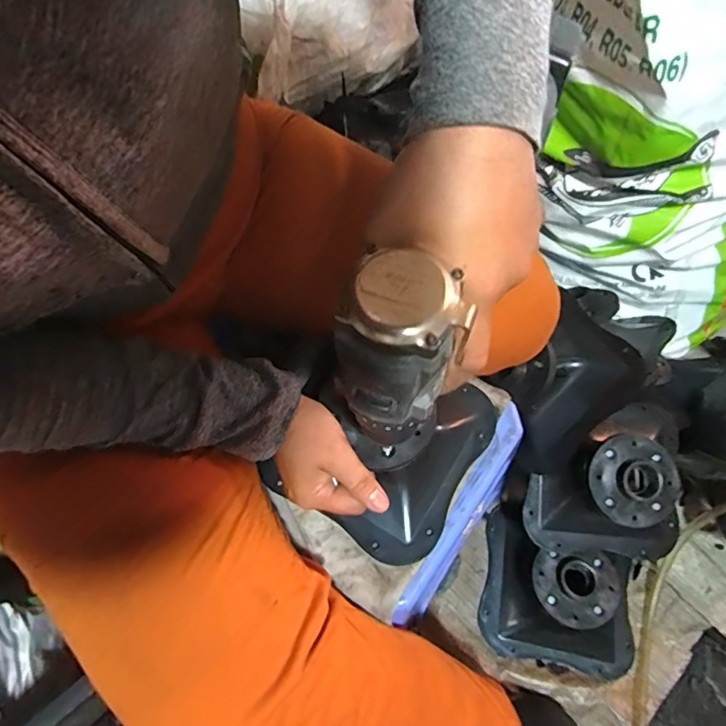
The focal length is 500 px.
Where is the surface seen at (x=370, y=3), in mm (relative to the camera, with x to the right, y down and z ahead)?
(13, -605, 835)

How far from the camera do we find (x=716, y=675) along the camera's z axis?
607 mm

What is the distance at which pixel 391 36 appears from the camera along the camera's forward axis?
0.90 meters

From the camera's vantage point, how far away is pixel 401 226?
222 millimetres

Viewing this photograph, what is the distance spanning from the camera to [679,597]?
635 mm

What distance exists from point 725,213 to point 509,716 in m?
0.55

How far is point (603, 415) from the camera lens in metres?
0.55

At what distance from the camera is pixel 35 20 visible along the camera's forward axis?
0.548 ft

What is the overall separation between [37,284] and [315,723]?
0.31 metres

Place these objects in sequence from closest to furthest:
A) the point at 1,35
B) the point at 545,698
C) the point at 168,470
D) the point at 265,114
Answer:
the point at 1,35
the point at 168,470
the point at 265,114
the point at 545,698

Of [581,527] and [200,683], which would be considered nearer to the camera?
[200,683]

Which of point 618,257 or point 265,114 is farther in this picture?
point 618,257

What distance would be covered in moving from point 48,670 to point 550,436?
65.3 centimetres

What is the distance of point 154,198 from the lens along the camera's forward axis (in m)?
0.22

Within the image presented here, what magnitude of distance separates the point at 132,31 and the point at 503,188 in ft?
0.52

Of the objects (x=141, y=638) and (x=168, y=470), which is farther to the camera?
(x=168, y=470)

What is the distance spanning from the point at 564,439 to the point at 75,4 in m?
0.57

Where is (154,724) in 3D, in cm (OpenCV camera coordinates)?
(-11.6, 20.1, 27.5)

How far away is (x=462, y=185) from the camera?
0.705ft

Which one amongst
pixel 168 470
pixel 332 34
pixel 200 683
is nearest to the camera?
pixel 200 683

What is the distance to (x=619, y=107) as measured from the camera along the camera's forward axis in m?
0.43

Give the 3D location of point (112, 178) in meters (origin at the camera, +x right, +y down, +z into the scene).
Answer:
(-0.099, -0.073, 0.196)

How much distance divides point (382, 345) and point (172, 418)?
210 millimetres
